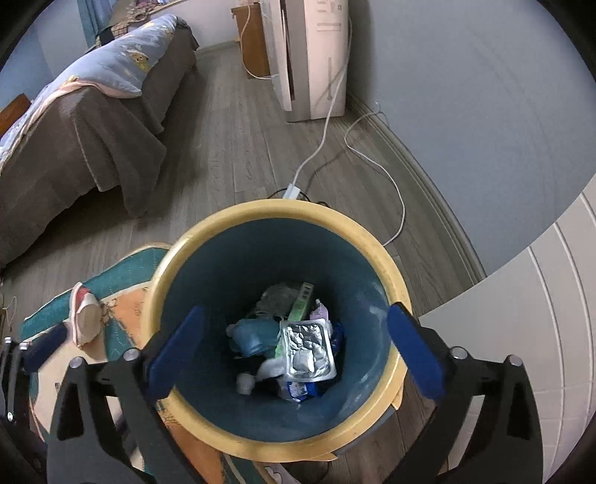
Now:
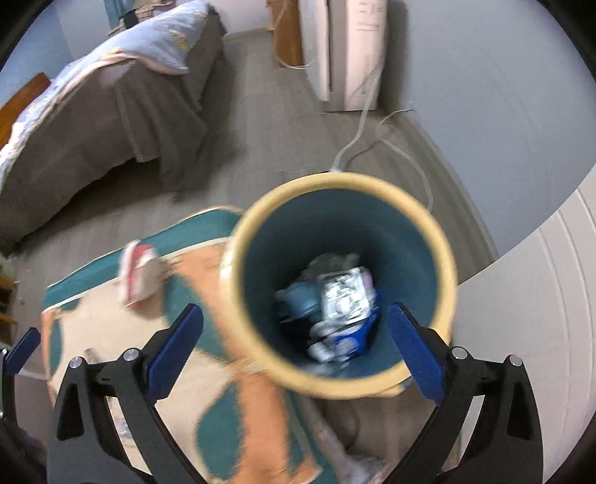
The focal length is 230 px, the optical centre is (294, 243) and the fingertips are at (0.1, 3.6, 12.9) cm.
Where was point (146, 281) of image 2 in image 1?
[85, 326]
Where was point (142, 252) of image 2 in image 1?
[82, 297]
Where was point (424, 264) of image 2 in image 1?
[378, 299]
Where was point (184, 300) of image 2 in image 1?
[122, 344]
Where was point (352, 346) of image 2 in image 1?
[303, 389]
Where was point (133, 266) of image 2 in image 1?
[76, 310]
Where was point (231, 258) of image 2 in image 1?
[149, 307]
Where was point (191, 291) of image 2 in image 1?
[128, 335]
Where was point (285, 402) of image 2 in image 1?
[218, 455]
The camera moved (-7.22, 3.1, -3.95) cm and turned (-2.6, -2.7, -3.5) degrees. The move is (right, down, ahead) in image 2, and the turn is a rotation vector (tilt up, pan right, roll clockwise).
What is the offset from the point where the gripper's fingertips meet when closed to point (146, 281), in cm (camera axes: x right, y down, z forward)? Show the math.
Same point in image 1: (85, 326)
Lens distortion: too large to triangulate
Estimated depth: about 23.5 cm
Right of the camera: about -18.1 cm
Down from the camera: about 4.6 cm
Offset = (right, down, depth) - fingertips = (-18.1, 4.6, 23.5) - (0.1, 3.6, 12.9) = (-18.2, 1.0, 10.6) cm
Between the fingers? no
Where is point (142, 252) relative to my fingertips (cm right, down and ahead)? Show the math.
Same point in image 1: (82, 297)
Lens distortion: too large to triangulate
Estimated depth: about 25.2 cm
Right of the camera: about -20.0 cm
Down from the camera: about 1.2 cm
Offset = (right, down, depth) - fingertips = (-20.0, 1.2, 25.2) - (0.1, 3.6, 12.9) = (-20.1, -2.4, 12.3) cm
Between the fingers? no
